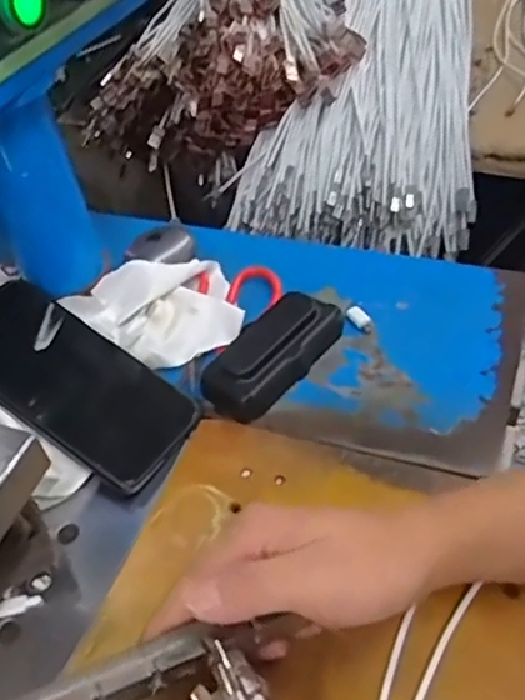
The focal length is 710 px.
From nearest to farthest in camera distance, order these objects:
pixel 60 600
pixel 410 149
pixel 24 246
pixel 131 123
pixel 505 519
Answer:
pixel 505 519 < pixel 60 600 < pixel 24 246 < pixel 410 149 < pixel 131 123

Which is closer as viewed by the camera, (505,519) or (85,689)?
(85,689)

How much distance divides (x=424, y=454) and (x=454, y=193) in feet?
1.164

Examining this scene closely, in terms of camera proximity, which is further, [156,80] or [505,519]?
[156,80]

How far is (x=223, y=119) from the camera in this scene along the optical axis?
72.3 centimetres

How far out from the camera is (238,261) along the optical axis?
1.813 feet

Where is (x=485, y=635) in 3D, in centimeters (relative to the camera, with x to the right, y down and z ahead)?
(10.8, 13.8, 34.0)

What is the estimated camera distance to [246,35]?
66.3cm

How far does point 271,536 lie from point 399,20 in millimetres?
547

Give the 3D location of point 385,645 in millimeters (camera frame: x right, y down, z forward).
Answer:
(58, 140, 335)

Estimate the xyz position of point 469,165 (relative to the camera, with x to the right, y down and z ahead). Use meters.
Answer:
(0.204, -0.182, 0.699)

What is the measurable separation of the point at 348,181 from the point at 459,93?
0.549 ft

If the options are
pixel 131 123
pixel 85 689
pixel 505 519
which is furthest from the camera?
pixel 131 123

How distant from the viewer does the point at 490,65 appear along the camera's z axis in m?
0.789

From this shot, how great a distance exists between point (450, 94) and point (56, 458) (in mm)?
516

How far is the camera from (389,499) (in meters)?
0.400

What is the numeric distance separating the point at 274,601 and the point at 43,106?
0.325m

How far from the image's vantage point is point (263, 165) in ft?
2.244

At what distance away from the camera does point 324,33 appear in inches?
26.31

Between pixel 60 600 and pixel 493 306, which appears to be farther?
pixel 493 306

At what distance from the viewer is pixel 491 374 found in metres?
0.456

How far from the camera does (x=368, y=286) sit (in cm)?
52.0

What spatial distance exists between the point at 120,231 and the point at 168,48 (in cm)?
23.9
